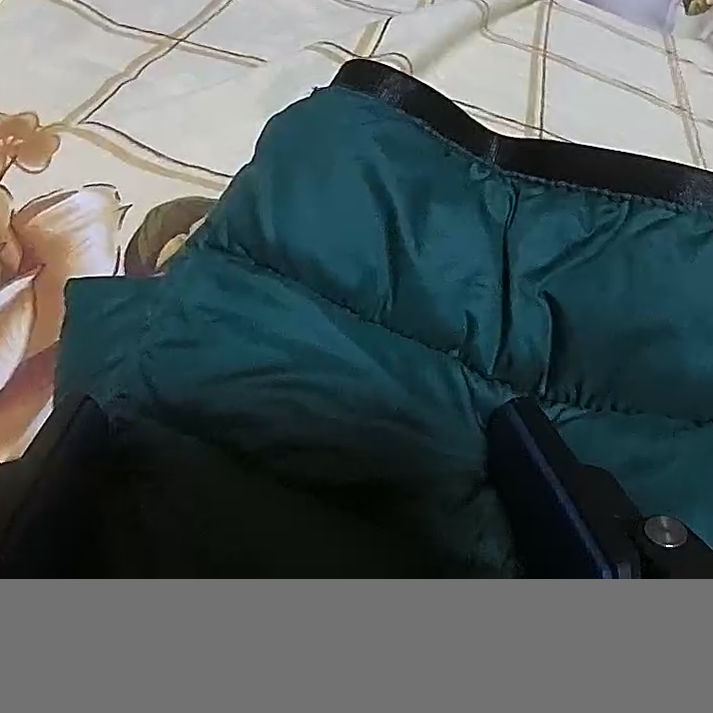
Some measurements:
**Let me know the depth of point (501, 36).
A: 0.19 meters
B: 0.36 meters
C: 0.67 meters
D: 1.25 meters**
B: 0.36 meters

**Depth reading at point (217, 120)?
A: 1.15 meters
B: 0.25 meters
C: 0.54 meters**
B: 0.25 meters

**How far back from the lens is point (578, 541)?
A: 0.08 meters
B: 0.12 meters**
A: 0.08 meters

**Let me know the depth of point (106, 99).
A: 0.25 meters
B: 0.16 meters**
A: 0.25 meters

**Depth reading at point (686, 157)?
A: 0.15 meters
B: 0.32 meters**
B: 0.32 meters

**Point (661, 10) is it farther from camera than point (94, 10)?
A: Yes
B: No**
A: Yes

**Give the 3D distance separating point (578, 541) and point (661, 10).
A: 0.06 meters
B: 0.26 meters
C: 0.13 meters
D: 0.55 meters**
D: 0.55 meters

